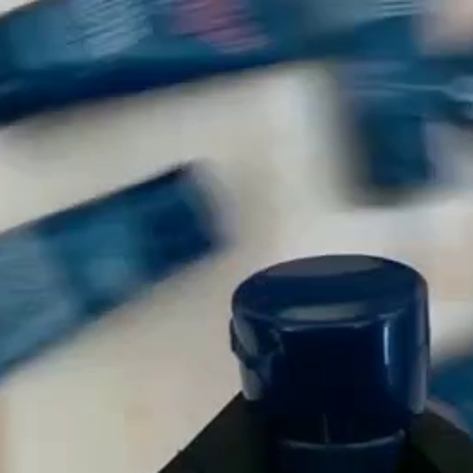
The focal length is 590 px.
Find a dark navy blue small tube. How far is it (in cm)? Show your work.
Pixel: (13, 290)
Edges: (47, 216), (100, 314)
Size in the image = √((100 − 47)² + (314 − 216)²) = 111 px
Real size ≈ 3.2 cm
Distance = focal length × real size / size in the image = 590 × 3.2 / 111 = 17.0 cm
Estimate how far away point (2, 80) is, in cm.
15.8
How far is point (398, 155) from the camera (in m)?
0.166
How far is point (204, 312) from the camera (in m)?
0.191
